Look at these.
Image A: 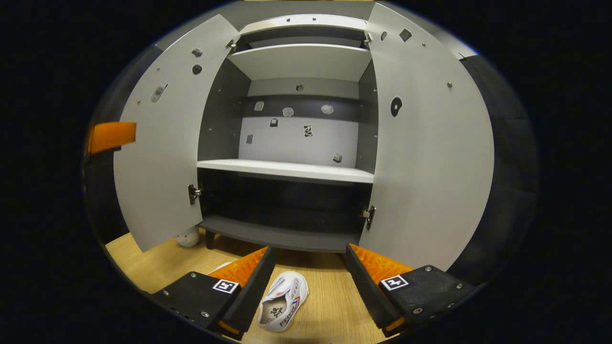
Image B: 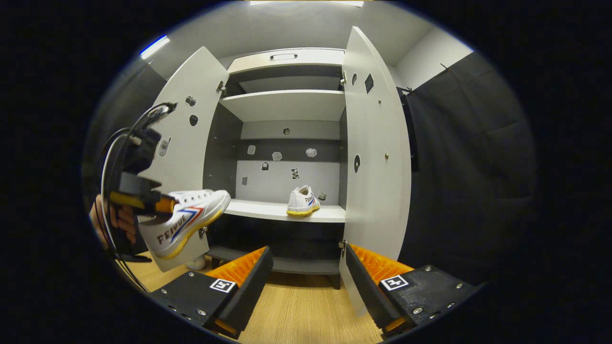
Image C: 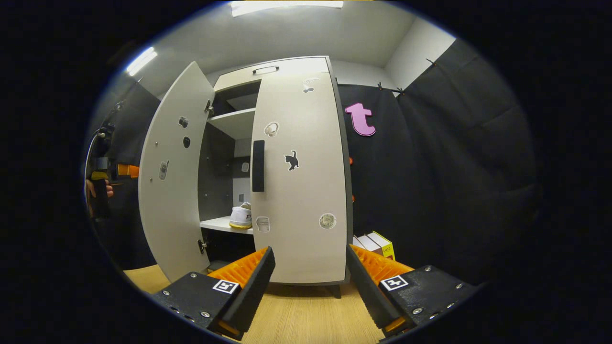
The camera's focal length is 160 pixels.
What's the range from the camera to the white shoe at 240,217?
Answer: 43.8 centimeters
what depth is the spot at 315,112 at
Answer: 41.4 centimeters
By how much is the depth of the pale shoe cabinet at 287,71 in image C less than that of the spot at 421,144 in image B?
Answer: 31.9 centimeters
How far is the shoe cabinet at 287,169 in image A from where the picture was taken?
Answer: 34.1 centimeters
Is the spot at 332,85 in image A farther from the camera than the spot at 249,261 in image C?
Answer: yep
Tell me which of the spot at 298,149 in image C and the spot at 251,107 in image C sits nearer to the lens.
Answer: the spot at 298,149 in image C
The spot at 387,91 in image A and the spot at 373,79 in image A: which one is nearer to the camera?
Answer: the spot at 387,91 in image A
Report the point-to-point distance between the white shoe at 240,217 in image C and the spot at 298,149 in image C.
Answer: 29.9 centimeters
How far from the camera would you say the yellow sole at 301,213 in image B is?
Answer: 40.8 centimeters
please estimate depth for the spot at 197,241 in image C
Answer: 38.5 centimeters
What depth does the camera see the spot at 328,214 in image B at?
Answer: 46.2 centimeters
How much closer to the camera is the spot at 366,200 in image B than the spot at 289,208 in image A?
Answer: 31.5 centimeters
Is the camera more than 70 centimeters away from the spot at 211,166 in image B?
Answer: nope
